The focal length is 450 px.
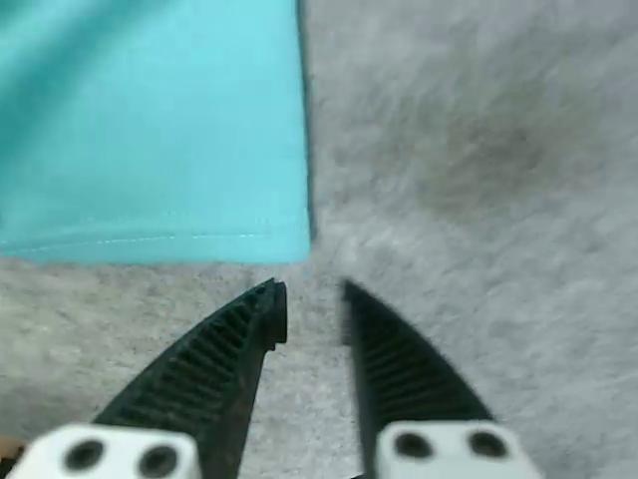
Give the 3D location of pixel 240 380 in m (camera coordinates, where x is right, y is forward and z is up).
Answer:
(-0.015, 0.096, -0.031)

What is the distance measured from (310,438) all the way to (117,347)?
0.325 feet

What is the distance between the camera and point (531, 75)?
115mm

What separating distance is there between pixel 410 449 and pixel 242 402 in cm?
3.9

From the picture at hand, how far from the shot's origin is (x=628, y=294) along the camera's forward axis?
158 mm

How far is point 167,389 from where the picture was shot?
0.293 feet

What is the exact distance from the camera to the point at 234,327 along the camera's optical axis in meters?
0.111

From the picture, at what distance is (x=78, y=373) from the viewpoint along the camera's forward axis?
0.188 m

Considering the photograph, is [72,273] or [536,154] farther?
[72,273]

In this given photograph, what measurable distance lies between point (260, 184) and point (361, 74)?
0.042 meters

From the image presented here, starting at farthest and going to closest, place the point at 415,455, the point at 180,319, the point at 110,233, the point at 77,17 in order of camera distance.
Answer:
the point at 180,319
the point at 110,233
the point at 77,17
the point at 415,455

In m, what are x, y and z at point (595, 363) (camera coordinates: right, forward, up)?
(0.112, 0.180, -0.051)

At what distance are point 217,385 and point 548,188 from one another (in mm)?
107

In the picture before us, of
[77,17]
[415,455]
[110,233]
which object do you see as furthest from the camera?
[110,233]

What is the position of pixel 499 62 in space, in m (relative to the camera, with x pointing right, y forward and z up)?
(0.047, 0.114, 0.043)

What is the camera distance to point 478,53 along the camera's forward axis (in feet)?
0.369

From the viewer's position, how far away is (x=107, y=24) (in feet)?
0.357

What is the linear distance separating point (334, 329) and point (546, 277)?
0.076m

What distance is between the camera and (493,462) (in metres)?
0.072

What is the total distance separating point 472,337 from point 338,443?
9.0 centimetres

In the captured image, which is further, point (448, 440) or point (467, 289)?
point (467, 289)

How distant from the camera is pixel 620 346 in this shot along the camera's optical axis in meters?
0.174

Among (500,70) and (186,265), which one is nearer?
(500,70)
